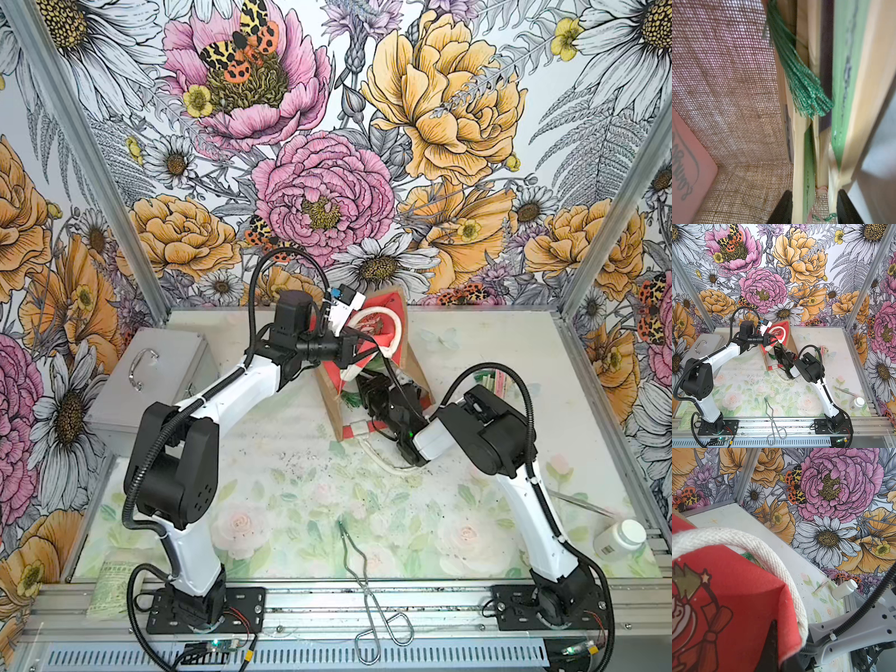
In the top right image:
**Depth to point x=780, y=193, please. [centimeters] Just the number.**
23.2

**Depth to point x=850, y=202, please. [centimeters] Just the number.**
7.1

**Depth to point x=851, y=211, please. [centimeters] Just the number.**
6.5

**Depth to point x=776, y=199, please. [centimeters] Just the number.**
22.6

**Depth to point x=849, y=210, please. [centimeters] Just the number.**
6.6

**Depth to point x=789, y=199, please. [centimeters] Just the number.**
8.4

